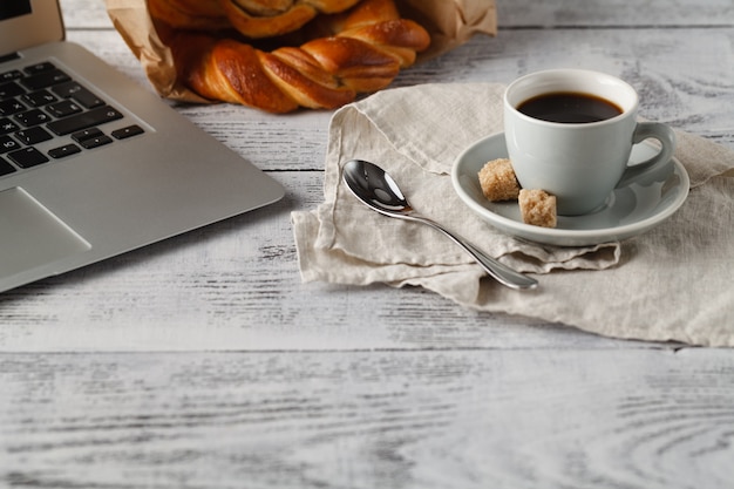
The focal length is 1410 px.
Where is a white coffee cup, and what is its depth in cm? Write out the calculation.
Pixel: (577, 142)
Endpoints: (504, 122), (668, 161)
Span in pixels = √((668 − 504)² + (161 − 122)²) = 169 px
Actual span ≈ 8.4 cm
Distance from the camera = focal length × actual span / span in pixels = 1410 × 8.4 / 169 = 70.1 cm
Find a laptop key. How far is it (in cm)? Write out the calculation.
Pixel: (85, 120)
Endpoints: (48, 128), (119, 111)
Span in pixels = √((119 − 48)² + (128 − 111)²) = 73 px
Actual span ≈ 4.2 cm
Distance from the camera = focal length × actual span / span in pixels = 1410 × 4.2 / 73 = 81.1 cm
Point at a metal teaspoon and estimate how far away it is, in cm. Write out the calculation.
Pixel: (401, 209)
Endpoints: (345, 167), (535, 286)
Span in pixels = √((535 − 345)² + (286 − 167)²) = 224 px
Actual span ≈ 11.9 cm
Distance from the camera = focal length × actual span / span in pixels = 1410 × 11.9 / 224 = 74.9 cm
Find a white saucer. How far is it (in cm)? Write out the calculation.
Pixel: (588, 226)
Endpoints: (454, 189), (679, 205)
Span in pixels = √((679 − 454)² + (205 − 189)²) = 226 px
Actual span ≈ 11.6 cm
Distance from the camera = focal length × actual span / span in pixels = 1410 × 11.6 / 226 = 72.4 cm
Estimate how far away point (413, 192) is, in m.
0.759
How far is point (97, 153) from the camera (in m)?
0.792
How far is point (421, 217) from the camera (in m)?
0.725
